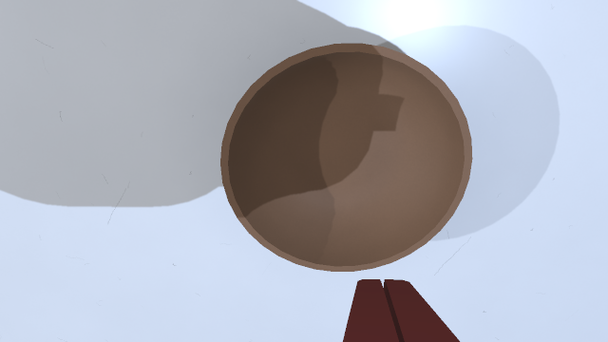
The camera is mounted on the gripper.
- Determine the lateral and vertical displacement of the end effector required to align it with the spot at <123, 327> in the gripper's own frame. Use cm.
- Correction is 11.9cm left and 11.3cm down.
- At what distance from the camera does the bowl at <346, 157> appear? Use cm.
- 19.6cm, roughly.
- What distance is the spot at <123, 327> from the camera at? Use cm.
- It's 24.6cm away.
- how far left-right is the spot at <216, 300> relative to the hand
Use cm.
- That's 6.6cm left.
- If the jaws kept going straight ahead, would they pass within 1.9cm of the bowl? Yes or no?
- yes
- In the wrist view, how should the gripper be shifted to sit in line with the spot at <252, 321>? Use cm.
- Just 4.7cm left and 10.8cm down.
